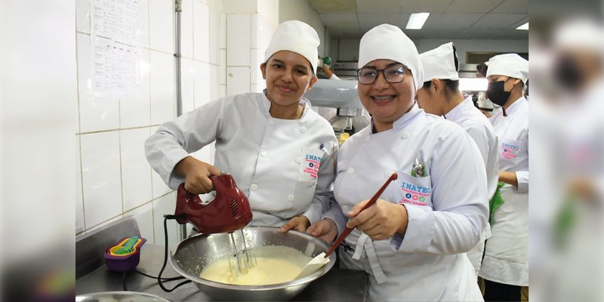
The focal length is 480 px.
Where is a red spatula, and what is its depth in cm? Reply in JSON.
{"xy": [341, 238], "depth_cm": 115.7}
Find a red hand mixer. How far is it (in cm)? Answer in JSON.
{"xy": [219, 215], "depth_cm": 116.3}
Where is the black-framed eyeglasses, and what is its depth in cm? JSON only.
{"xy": [387, 74], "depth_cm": 134.6}
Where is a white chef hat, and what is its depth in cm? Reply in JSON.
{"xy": [390, 49], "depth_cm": 134.1}
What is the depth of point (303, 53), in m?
1.528
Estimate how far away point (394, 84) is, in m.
1.341
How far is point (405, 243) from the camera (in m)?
1.163
